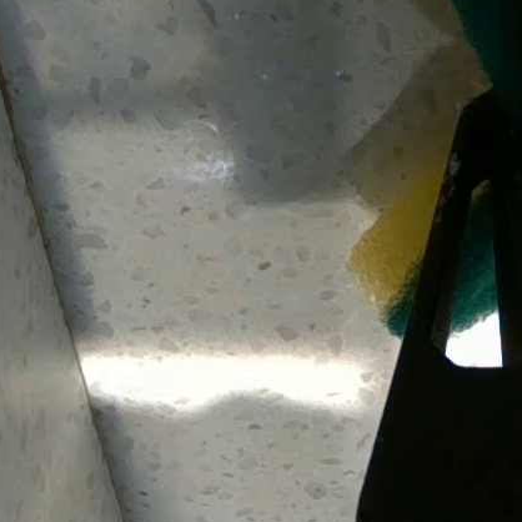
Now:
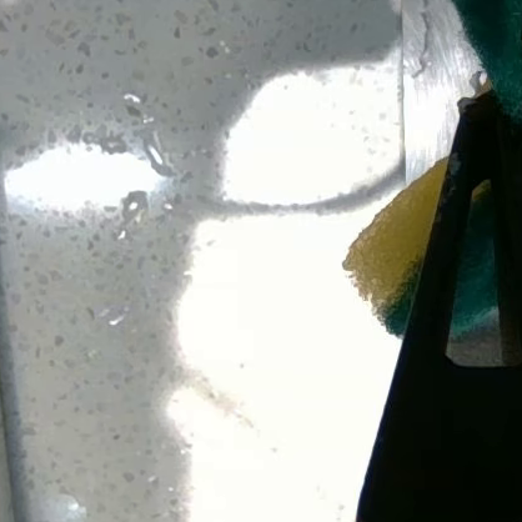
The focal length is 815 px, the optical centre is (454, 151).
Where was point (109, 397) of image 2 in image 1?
[249, 194]
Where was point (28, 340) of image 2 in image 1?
[69, 61]
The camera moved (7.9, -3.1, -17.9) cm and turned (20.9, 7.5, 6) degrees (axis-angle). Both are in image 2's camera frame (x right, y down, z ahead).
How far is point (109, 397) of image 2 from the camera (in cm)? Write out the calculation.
Match in image 1: (249, 194)
Lens distortion: small
Without the rotation = (249, 194) rotated by (-20.9, -7.5, -6) degrees = (126, 554)
Parallax in y = 554 - 397 = 157 px
Pixels from centre = 554 - 151 = 403 px
Depth = (focal length · move down - pixels from centre · move ahead) / parallax = (815 · (-3.1) - 403 · (-17.9)) / 157 = (-2526.5 - (-7213.7)) / 157 = 4687.2 / 157 = 29.9 cm
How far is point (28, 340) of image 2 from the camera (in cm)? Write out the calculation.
Match in image 1: (69, 61)
Lens distortion: small
Without the rotation = (69, 61) rotated by (-20.9, -7.5, -6) degrees = (-82, 421)
Parallax in x = -82 - 28 = -110 px
Pixels from centre = -82 - 454 = -536 px
Depth = (focal length · move right - pixels from centre · move ahead) / parallax = (815 · 7.9 - (-536) · (-17.9)) / (-110) = (6438.5 - 9594.4) / (-110) = -3155.9 / (-110) = 28.7 cm
